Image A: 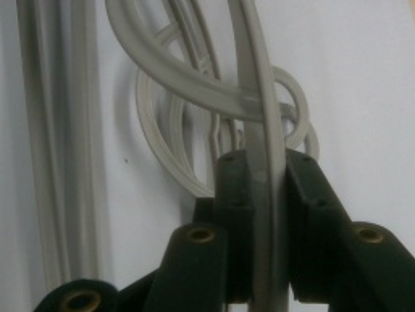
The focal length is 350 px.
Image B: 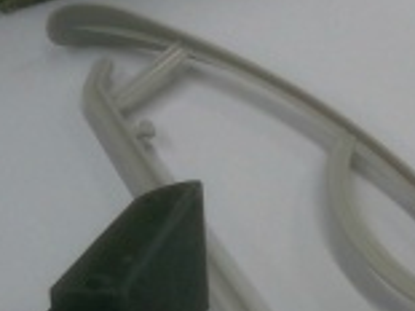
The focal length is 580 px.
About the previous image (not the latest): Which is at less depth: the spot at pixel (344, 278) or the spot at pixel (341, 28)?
spot at pixel (344, 278)
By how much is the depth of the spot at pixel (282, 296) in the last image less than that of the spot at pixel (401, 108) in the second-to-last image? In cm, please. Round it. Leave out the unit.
14
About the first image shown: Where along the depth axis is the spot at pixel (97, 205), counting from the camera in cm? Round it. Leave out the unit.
20
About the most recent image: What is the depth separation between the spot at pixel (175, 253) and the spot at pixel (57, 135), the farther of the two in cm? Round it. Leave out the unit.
21
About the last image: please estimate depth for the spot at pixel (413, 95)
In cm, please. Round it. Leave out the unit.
29
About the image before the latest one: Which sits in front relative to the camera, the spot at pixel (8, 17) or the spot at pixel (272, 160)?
spot at pixel (272, 160)
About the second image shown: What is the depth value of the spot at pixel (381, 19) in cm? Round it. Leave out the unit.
33
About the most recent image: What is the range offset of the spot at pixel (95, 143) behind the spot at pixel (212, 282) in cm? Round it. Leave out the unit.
6
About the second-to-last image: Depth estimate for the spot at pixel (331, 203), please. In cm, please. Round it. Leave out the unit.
7
